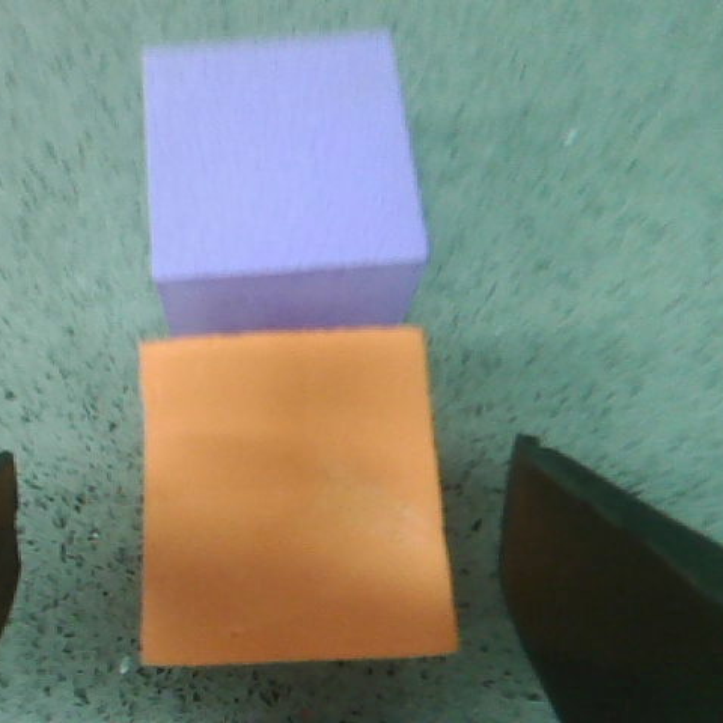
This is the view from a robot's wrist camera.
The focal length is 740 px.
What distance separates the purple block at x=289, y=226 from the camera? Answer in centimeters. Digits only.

16.4

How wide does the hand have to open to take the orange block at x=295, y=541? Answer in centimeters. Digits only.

5.7

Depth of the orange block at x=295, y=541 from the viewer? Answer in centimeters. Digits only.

14.0

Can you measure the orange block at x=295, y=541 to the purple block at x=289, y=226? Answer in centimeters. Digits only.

6.7

